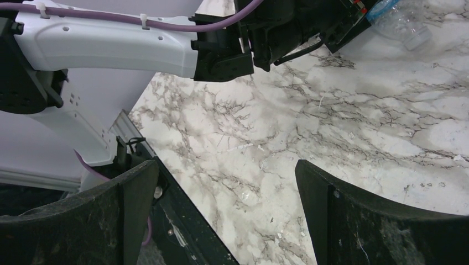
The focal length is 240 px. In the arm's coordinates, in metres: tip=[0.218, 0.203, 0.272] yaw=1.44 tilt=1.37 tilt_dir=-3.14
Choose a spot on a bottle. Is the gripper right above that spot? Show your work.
Bottle: at (395, 16)
Spot straight below the gripper: (332, 210)
Error right in the image ~ 0.156 m
Error up in the image ~ 0.288 m
Image right, in the arm's axes = (cos(yaw), sin(yaw)) = (cos(1.44), sin(1.44)) = (0.130, 0.991)
Image up, in the arm's axes = (-sin(yaw), cos(yaw)) = (-0.991, 0.130)
Move = error right * image right + error up * image up = 0.156 * (0.130, 0.991) + 0.288 * (-0.991, 0.130) = (-0.265, 0.192) m
Target = tip + move = (0.218, 0.203) + (-0.265, 0.192) = (-0.047, 0.395) m
Distance to move = sqrt((-0.265)**2 + 0.192**2) = 0.327 m
Lined up (within 0.02 m)? 0.327 >= 0.02, so no
